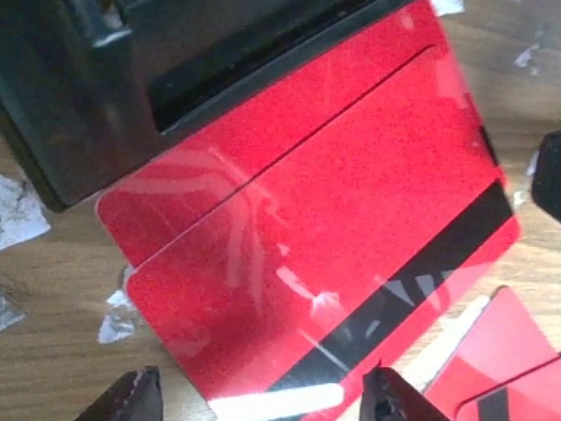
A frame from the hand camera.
How far does point column 464, row 325 lie from the point of view of this shot? In centimeters, please.
approx. 14.1cm

I want to know how far point column 329, row 328 is from the camera. In centimeters, please.
approx. 12.1cm

Please determine whether point column 267, row 360 is closer to the camera than point column 22, row 269. Answer yes or no.
no

distance from camera to point column 279, row 366? In centimeters, please.
approx. 11.6cm

I need to know: is point column 464, row 45 over 20cm from the camera? Answer yes or no.
no

Give me the direct distance from point column 22, row 269 to point column 464, row 325. In centimeters, please.
approx. 10.2cm

depth from camera for point column 383, row 282
In centimeters, please.
approx. 12.7cm

